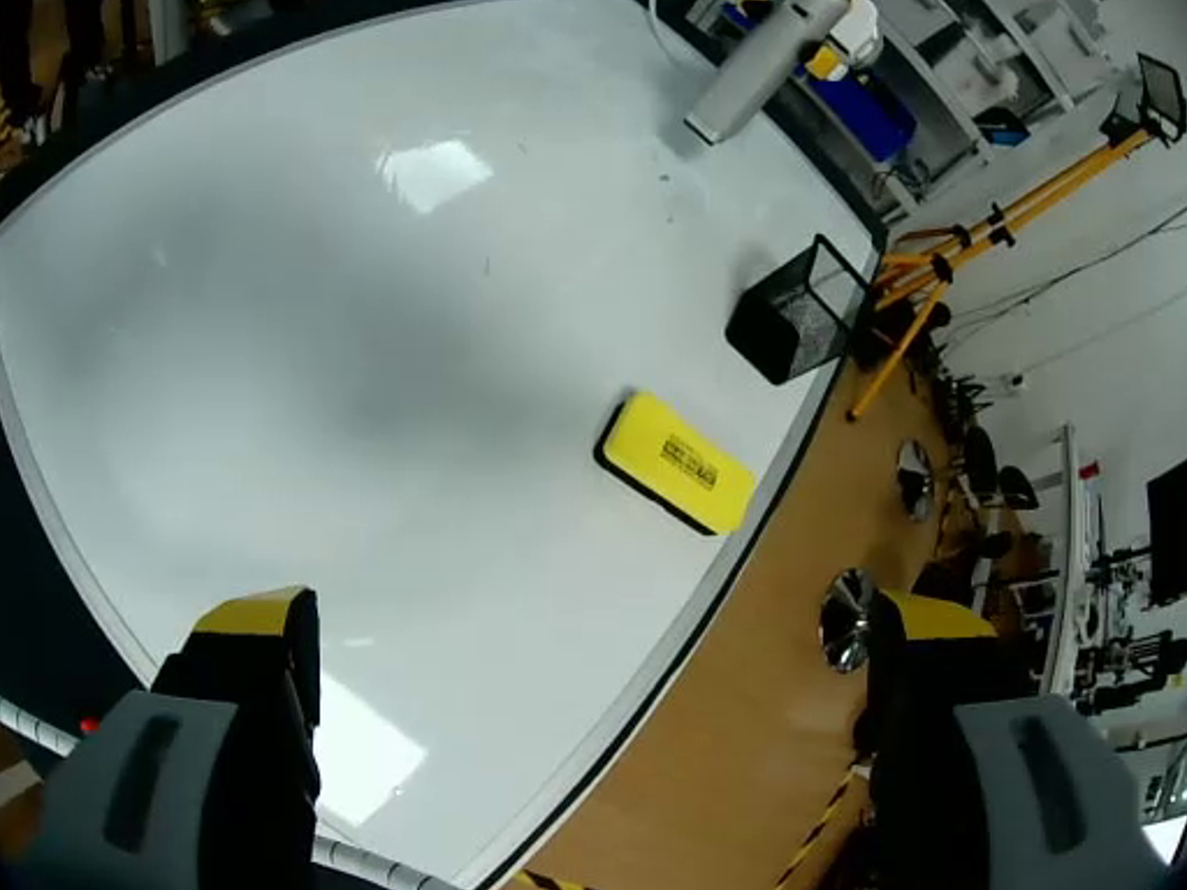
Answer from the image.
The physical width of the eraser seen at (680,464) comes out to 2.1 inches.
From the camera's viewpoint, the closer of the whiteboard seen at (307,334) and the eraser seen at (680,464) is the whiteboard.
